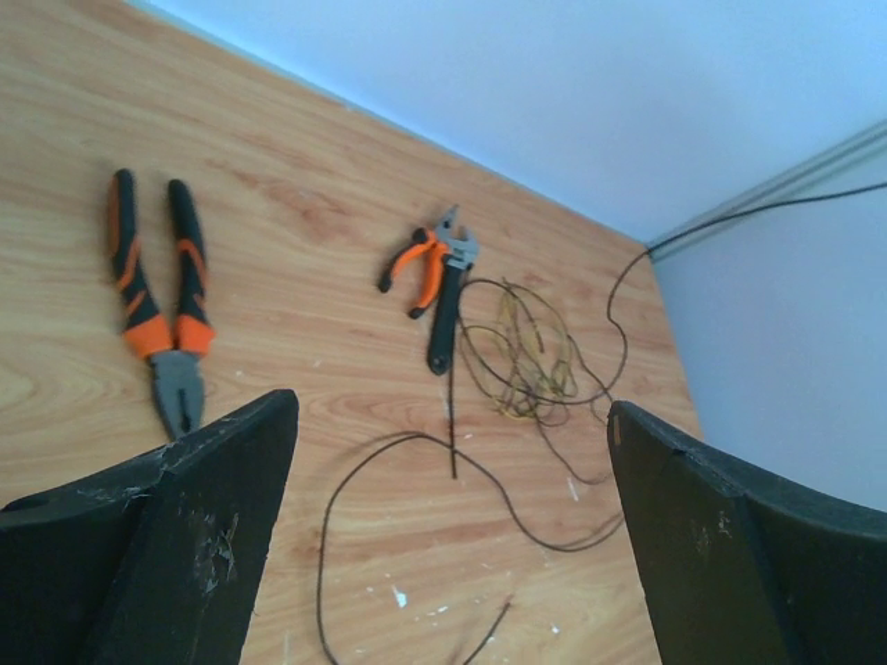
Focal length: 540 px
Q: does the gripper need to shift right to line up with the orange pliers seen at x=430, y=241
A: no
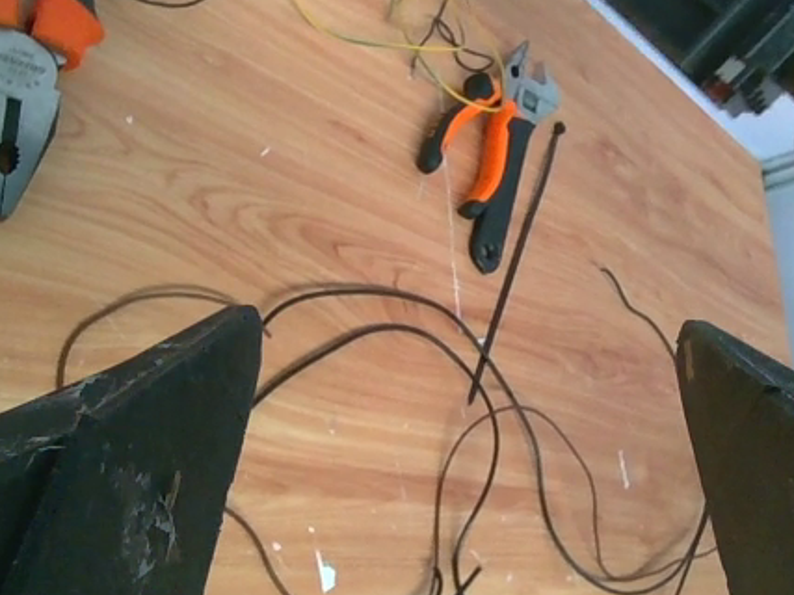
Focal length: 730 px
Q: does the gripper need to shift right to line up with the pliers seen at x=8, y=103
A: no
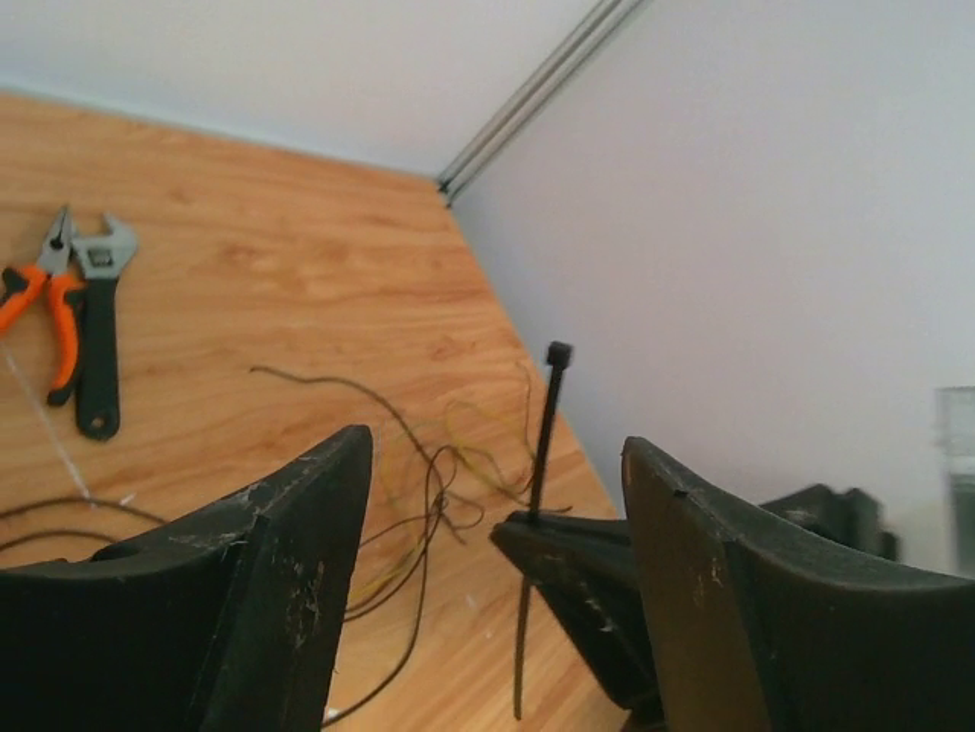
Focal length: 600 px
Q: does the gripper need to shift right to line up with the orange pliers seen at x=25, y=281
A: no
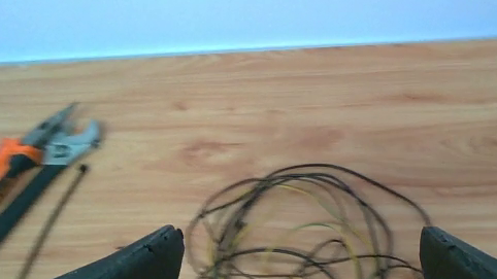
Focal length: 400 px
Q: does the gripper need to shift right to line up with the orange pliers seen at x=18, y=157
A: no
